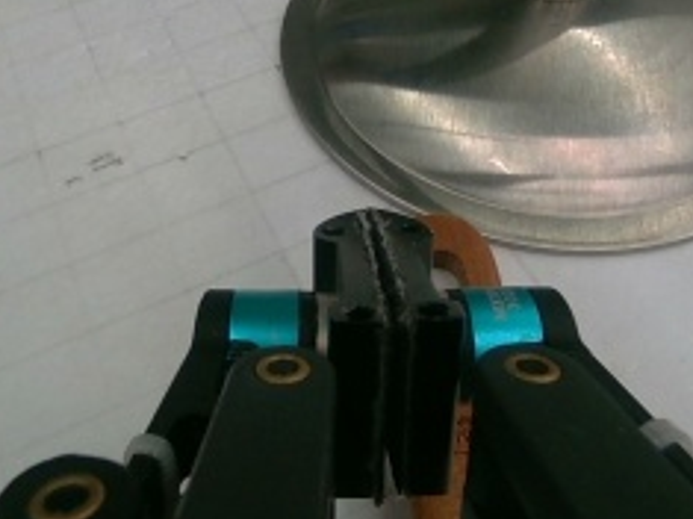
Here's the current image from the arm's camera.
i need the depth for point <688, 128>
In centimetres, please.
approximately 15.7 cm

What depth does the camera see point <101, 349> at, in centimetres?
approximately 13.5 cm

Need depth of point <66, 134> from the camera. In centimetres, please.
approximately 16.8 cm

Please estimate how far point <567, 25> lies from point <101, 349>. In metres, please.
approximately 0.143 m

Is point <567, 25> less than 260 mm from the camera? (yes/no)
yes

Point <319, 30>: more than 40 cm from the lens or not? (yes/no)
no

